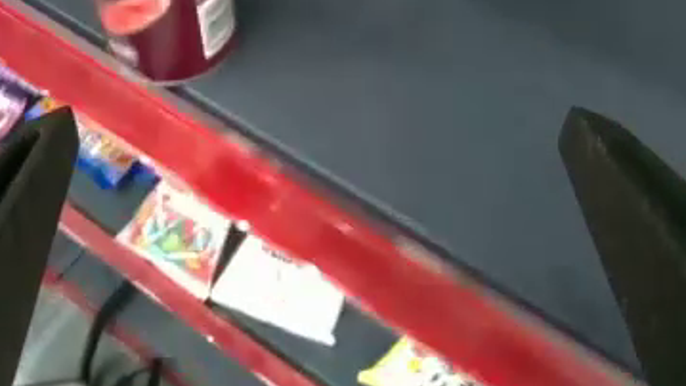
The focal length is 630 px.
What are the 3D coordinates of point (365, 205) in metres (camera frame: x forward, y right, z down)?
(0.269, 0.008, 0.005)

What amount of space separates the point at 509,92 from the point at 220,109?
0.134 meters

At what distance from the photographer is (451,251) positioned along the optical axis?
261 millimetres

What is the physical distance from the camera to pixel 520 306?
25.7cm

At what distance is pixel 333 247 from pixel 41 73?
19.2 centimetres

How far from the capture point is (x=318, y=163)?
0.898 ft

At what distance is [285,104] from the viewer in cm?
28.8

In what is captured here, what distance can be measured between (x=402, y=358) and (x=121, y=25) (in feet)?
1.561

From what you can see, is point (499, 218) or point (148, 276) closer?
point (499, 218)

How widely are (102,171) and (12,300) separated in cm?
65.1

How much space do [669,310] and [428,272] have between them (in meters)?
0.165

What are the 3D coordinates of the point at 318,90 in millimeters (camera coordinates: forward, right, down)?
(293, -13, -48)

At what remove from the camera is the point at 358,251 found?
0.275 metres

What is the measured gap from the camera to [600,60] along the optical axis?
31.6 cm

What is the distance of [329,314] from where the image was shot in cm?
66.0

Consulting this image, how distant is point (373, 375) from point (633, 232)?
557 mm

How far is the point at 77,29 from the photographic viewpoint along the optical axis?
0.314m

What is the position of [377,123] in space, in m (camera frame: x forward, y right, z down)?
(0.287, 0.014, -0.032)

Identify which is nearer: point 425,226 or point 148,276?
point 425,226

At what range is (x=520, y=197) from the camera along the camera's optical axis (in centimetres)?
27.6

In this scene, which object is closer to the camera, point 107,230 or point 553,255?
point 553,255
